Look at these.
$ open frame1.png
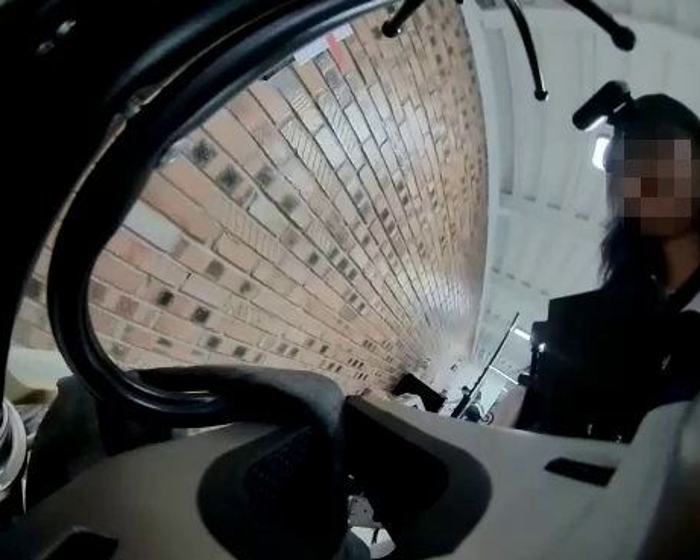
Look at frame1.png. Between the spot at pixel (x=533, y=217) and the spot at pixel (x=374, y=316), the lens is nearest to the spot at pixel (x=374, y=316).
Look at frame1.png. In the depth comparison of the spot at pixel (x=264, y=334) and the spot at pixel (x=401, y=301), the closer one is the spot at pixel (x=264, y=334).
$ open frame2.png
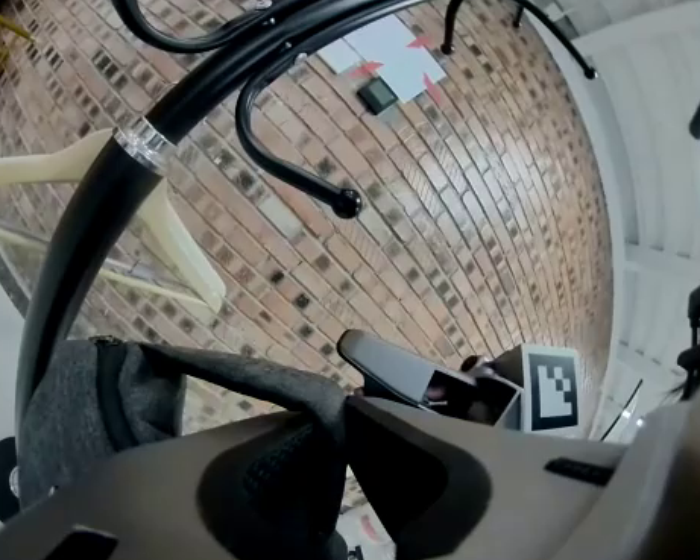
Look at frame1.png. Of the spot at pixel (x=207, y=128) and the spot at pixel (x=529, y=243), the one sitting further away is the spot at pixel (x=529, y=243).
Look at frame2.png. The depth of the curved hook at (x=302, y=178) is 13.4cm.
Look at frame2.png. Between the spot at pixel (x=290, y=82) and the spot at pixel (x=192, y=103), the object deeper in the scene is the spot at pixel (x=290, y=82).
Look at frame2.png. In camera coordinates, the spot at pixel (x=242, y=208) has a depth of 51.9cm.
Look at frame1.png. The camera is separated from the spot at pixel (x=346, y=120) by 53.6cm.
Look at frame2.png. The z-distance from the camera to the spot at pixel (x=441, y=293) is 72.8cm.
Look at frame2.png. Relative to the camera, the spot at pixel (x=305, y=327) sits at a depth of 64.2cm.
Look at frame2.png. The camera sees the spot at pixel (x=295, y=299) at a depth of 61.4cm.
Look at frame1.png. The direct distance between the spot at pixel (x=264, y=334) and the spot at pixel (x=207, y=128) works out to 54.7cm.
